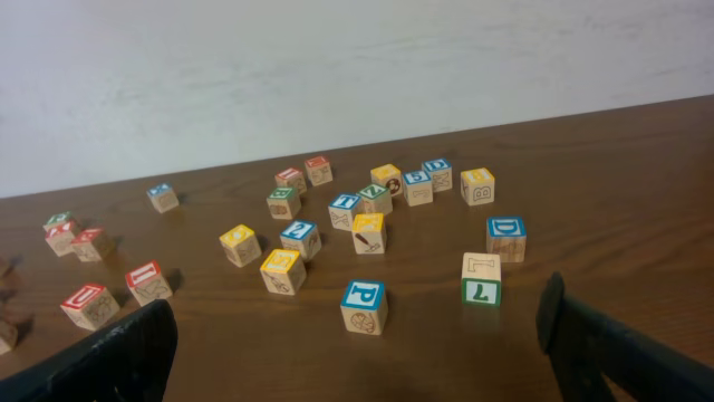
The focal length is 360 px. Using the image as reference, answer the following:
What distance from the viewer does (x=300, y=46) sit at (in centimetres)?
53.7

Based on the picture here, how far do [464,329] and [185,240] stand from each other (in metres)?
0.350

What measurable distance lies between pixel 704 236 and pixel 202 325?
463 mm

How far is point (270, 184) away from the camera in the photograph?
549 millimetres

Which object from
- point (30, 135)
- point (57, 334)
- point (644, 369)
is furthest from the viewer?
point (30, 135)

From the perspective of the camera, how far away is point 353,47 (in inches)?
21.10

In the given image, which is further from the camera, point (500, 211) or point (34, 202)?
point (34, 202)

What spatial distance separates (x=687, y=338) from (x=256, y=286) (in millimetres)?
348

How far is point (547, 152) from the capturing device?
498 millimetres

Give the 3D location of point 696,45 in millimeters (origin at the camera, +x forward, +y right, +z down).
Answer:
(524, 500, -224)

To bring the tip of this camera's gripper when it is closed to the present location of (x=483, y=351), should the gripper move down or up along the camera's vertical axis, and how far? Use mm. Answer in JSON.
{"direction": "down", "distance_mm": 77}

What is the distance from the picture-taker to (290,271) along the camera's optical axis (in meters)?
0.333

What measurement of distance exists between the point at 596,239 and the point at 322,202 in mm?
306

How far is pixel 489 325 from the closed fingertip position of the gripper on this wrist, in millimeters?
225

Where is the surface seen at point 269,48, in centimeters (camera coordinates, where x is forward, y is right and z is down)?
(54.1, -12.6, -22.6)

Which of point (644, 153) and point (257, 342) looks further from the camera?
point (644, 153)

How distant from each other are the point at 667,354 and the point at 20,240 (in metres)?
0.717

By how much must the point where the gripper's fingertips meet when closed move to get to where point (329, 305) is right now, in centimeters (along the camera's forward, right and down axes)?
(23.2, -2.1, 6.1)

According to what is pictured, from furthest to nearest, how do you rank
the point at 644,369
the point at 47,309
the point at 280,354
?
the point at 47,309 → the point at 280,354 → the point at 644,369

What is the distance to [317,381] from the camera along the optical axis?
26.6cm

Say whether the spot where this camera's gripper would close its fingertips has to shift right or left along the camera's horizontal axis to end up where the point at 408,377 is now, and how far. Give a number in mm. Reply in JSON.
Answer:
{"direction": "right", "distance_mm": 40}

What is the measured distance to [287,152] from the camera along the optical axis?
0.625 meters

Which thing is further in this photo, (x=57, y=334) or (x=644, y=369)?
(x=57, y=334)

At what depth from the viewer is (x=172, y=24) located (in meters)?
0.529

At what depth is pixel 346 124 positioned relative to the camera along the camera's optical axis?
0.596 metres

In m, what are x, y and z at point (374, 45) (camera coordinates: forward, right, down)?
(0.533, 0.031, -0.227)

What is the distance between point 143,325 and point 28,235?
0.640 meters
